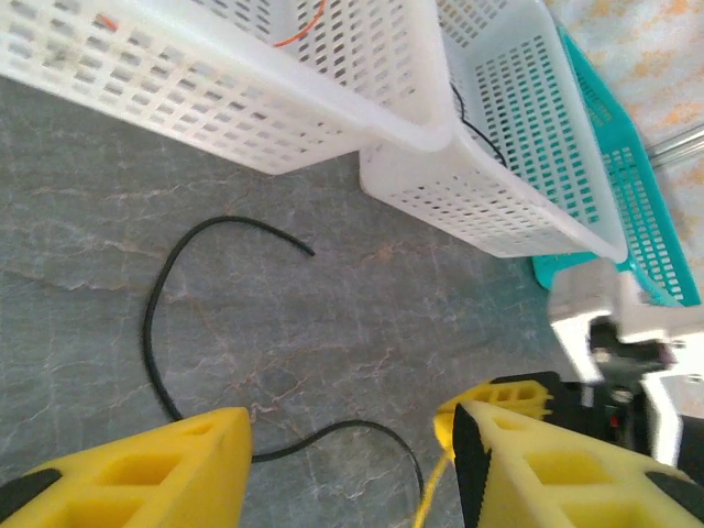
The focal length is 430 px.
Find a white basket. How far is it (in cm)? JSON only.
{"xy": [189, 70], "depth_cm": 15.7}
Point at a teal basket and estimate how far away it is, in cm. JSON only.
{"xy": [656, 261], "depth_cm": 57.5}
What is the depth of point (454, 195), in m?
0.29
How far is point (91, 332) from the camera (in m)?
0.17
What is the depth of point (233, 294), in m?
0.23
